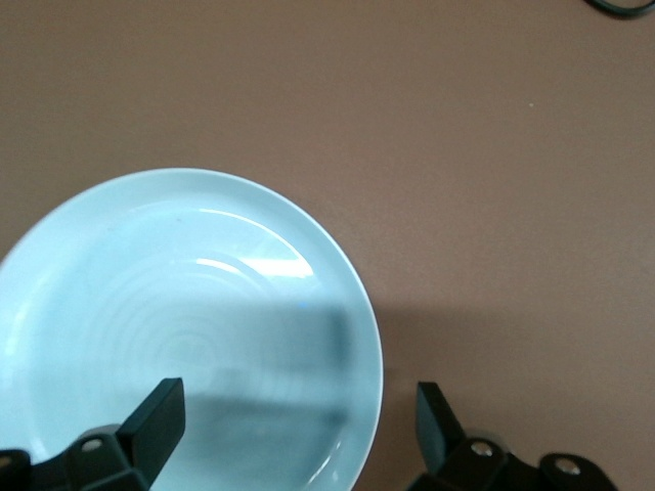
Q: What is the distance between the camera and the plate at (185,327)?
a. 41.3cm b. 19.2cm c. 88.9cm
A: b.
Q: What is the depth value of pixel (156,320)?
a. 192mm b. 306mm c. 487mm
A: a.
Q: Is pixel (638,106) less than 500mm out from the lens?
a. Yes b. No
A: a.
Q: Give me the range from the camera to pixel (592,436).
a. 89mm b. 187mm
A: b.
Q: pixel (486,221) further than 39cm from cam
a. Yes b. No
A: b.
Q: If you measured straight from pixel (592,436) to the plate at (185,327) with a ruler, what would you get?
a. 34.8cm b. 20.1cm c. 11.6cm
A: b.
